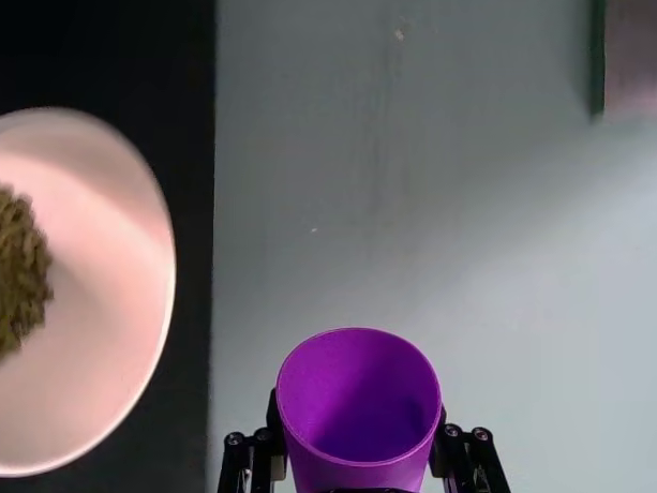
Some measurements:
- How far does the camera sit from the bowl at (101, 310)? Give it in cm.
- 21.7 cm
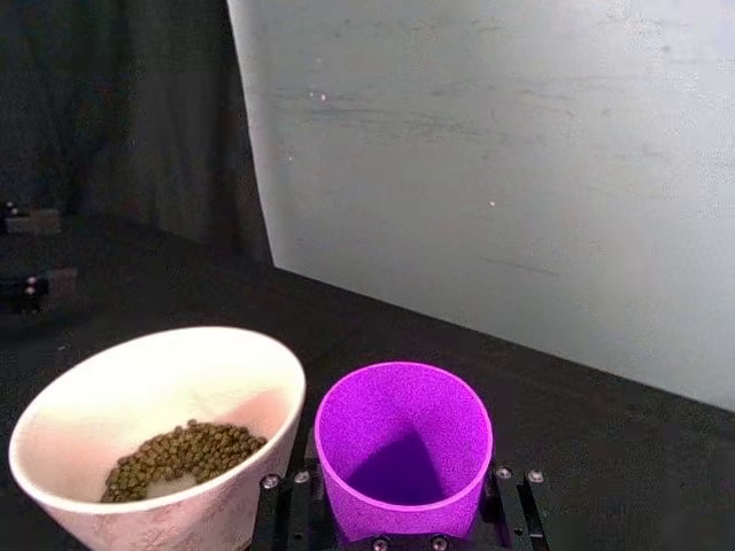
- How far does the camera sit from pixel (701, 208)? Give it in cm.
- 53.6 cm
